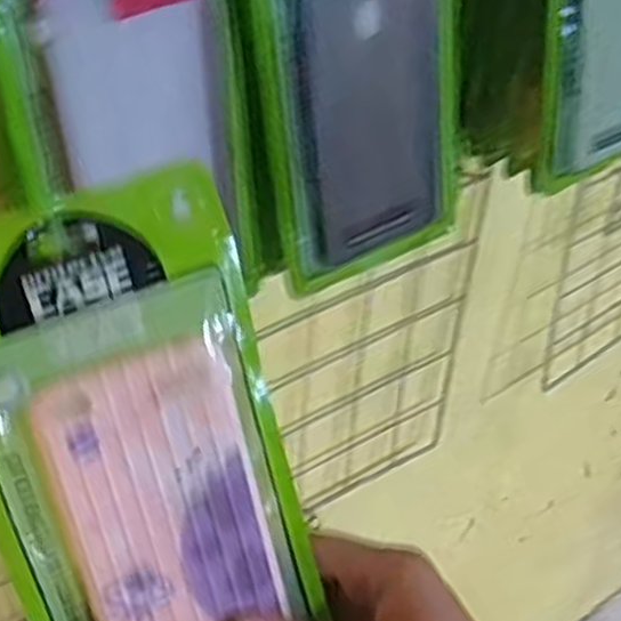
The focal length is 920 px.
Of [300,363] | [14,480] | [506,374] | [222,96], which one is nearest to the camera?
[14,480]

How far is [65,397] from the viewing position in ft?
1.00

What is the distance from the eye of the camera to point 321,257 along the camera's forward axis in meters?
0.49

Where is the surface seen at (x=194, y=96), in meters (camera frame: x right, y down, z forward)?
(-0.054, -0.096, 0.425)

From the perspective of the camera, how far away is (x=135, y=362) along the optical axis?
31.5 cm

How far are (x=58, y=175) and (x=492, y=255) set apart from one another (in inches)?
19.33

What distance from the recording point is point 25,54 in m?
0.37

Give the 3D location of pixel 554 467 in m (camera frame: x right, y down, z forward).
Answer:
(0.306, 0.202, 1.186)

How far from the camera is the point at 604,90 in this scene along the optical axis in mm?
587

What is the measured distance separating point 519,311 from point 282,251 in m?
0.45

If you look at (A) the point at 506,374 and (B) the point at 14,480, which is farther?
(A) the point at 506,374

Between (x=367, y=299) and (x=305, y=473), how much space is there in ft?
0.56

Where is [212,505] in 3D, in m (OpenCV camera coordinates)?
(-0.036, 0.073, 0.333)

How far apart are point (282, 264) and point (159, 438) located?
0.18m

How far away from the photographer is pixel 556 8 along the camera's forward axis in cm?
55.2

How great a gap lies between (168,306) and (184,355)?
0.02 metres

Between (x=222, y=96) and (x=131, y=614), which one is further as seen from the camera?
(x=222, y=96)

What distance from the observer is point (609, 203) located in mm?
834

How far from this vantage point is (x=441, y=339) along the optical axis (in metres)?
0.81

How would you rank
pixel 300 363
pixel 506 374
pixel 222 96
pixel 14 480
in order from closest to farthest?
pixel 14 480
pixel 222 96
pixel 300 363
pixel 506 374

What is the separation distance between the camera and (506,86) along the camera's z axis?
600 millimetres

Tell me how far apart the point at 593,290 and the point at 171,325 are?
64.1 cm
